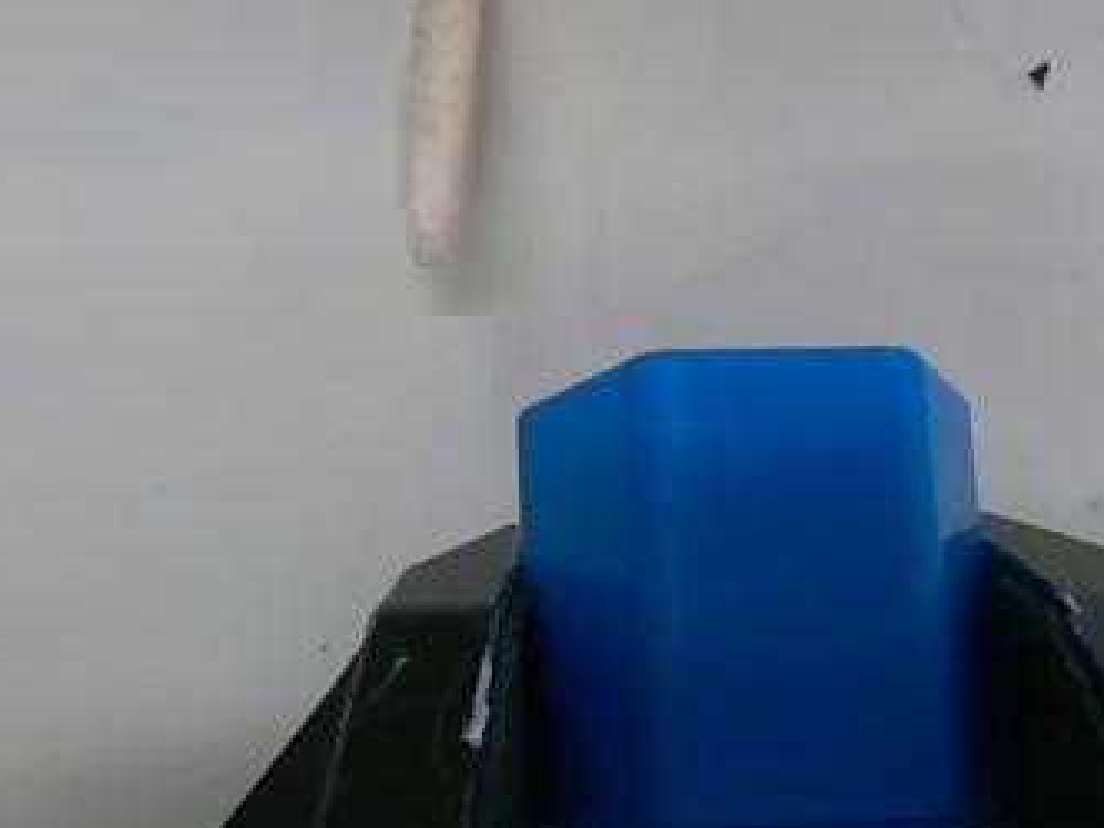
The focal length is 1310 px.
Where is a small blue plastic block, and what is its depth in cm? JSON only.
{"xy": [746, 523], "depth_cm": 7.8}
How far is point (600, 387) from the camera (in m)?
0.084
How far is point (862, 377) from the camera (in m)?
0.081
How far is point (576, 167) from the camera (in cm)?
11.3
